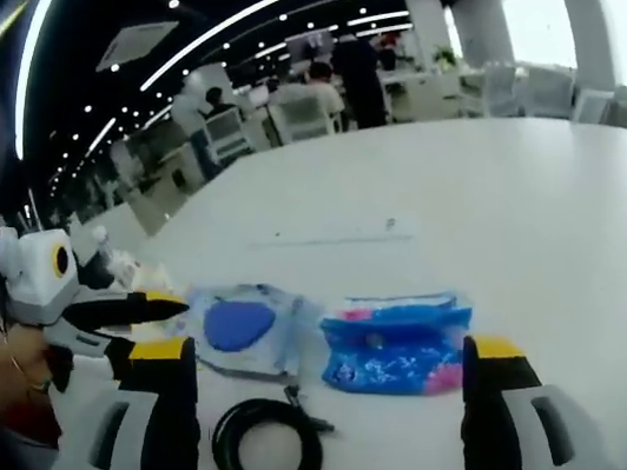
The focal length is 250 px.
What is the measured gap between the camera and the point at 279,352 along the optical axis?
233 mm

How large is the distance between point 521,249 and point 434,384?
20.6 centimetres

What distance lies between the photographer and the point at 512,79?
52.68 inches

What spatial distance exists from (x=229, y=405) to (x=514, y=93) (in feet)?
8.415

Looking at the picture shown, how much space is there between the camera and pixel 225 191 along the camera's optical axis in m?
0.757

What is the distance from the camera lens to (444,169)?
1.454 feet

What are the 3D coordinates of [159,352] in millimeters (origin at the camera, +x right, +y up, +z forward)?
(-65, -49, 82)

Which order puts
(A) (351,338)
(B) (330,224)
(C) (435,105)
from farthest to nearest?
1. (C) (435,105)
2. (B) (330,224)
3. (A) (351,338)

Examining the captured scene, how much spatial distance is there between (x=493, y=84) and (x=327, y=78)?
156.8 cm

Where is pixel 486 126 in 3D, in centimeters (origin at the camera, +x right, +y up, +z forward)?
(52.1, 33.2, 57.5)

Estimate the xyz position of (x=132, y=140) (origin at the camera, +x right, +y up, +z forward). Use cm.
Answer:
(-368.3, 186.9, 380.7)

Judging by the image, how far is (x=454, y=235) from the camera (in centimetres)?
29.8

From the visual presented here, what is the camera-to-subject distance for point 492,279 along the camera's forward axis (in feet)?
0.731

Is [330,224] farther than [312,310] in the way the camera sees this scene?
Yes

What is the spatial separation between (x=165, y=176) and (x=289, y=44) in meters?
3.519

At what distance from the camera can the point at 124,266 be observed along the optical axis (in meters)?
0.336

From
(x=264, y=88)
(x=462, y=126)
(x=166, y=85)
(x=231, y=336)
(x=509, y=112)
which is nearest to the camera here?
(x=231, y=336)

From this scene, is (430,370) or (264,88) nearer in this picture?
(430,370)

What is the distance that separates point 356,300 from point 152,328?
0.341m

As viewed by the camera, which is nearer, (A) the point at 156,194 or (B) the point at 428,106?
(B) the point at 428,106

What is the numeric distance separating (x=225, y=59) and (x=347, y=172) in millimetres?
5070

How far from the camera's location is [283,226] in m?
0.460

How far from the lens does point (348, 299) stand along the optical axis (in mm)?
279
